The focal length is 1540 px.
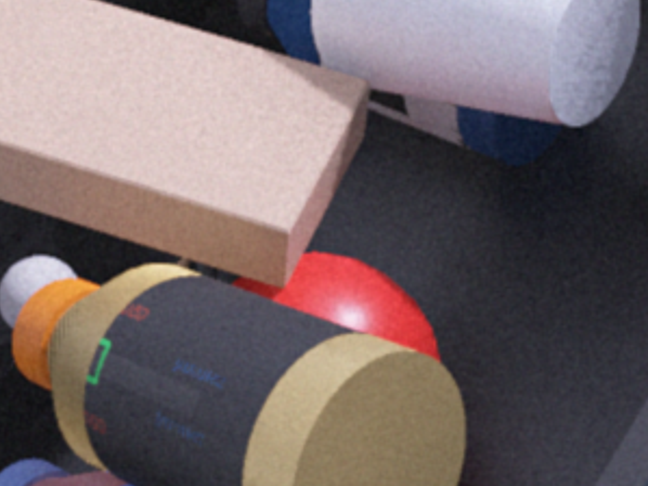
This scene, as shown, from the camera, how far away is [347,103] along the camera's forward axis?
1.445 ft

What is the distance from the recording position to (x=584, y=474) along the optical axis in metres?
0.452

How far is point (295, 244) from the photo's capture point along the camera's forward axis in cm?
41.6

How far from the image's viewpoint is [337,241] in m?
0.526

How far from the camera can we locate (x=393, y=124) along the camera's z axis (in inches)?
21.49

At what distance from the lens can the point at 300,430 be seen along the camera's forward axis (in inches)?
12.59

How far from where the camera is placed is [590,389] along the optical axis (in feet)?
1.528

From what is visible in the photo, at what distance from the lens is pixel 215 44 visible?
1.490 ft
